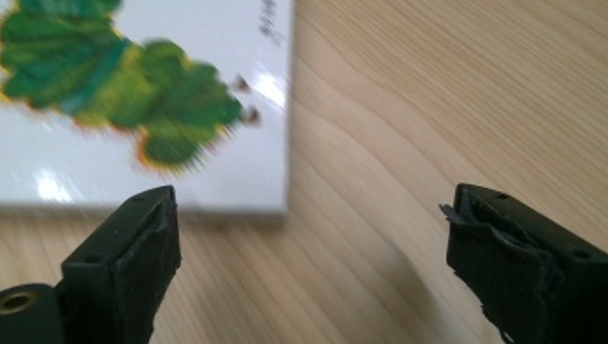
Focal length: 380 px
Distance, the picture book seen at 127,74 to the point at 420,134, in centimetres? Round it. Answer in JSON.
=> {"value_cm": 11}
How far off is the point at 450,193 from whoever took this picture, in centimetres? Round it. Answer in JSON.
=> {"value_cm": 13}
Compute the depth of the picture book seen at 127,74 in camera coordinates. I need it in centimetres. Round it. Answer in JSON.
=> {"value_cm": 13}
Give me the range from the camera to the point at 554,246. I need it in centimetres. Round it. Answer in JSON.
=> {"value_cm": 7}
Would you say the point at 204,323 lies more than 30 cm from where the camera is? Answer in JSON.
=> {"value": false}
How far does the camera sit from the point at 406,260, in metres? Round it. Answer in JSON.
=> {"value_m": 0.12}
